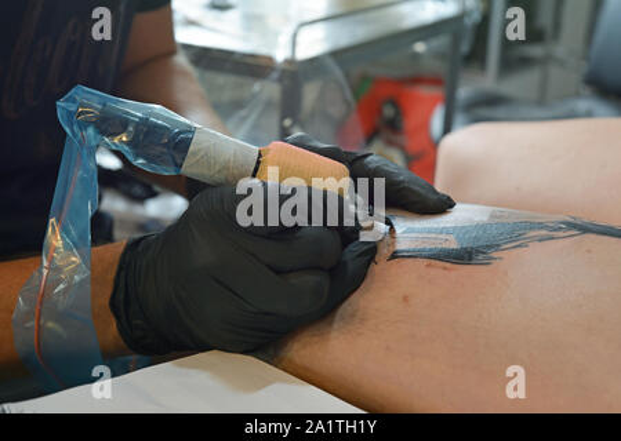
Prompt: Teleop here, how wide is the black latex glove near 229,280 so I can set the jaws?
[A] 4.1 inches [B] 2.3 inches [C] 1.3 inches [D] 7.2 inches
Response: A

